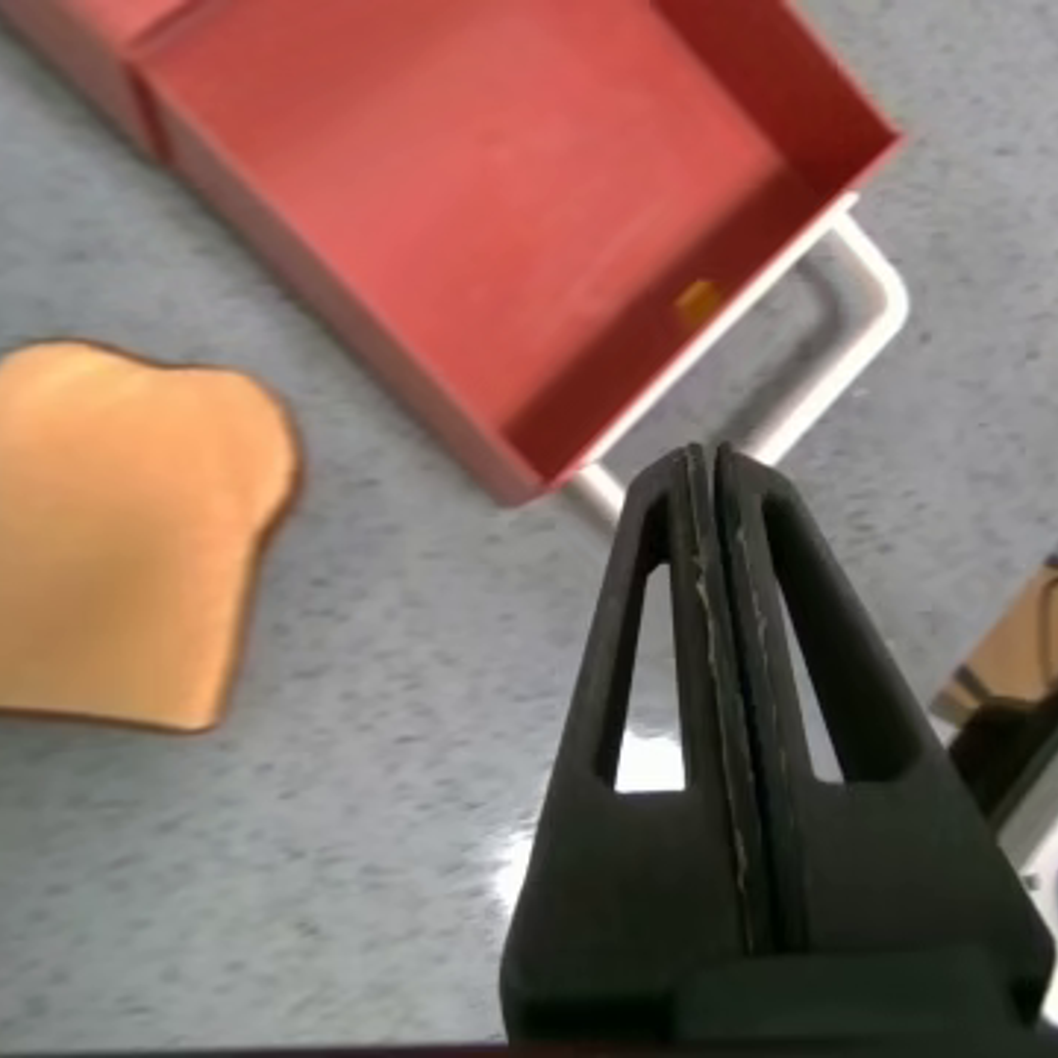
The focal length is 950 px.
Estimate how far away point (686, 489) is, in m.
0.11
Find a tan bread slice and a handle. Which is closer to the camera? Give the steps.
Tan bread slice: pixel (107, 574), depth ≈ 28.7 cm
Handle: pixel (841, 295), depth ≈ 40.2 cm
Compare the depths: 28.7 < 40.2
Closer: tan bread slice
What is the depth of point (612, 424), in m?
0.32
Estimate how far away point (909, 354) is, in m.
0.41
